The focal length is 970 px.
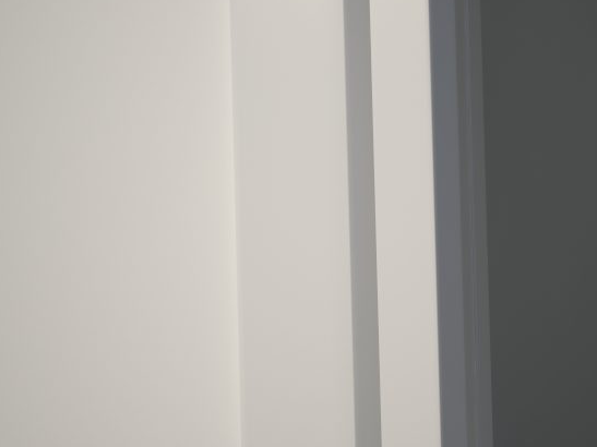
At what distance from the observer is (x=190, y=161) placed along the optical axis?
321 millimetres

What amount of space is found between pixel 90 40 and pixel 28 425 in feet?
0.46

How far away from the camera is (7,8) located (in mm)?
370

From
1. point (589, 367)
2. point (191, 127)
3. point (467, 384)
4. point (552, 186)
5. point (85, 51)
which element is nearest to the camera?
point (467, 384)

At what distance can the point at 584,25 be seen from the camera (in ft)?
2.56

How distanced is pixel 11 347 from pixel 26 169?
0.07 meters

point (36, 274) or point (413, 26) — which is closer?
point (413, 26)

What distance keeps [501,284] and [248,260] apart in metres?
0.32

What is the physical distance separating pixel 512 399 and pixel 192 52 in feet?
1.19

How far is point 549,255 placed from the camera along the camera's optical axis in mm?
674

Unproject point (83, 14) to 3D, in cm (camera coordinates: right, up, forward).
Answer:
(-8, 7, 35)

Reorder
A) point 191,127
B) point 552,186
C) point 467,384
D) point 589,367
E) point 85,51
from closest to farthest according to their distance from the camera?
point 467,384
point 191,127
point 85,51
point 552,186
point 589,367

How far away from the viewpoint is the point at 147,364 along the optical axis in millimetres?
329

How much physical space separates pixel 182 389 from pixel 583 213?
511 millimetres

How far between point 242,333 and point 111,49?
113 millimetres

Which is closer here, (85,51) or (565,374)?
(85,51)

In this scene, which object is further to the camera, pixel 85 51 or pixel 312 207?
pixel 85 51

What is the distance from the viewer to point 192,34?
0.32m

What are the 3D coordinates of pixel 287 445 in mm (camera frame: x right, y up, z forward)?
(-3, -67, 290)

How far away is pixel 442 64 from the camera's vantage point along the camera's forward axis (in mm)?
272

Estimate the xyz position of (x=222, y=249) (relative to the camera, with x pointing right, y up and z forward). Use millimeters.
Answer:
(-25, -8, 314)

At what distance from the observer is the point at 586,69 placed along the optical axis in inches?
30.6

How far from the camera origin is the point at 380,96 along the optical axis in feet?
0.91
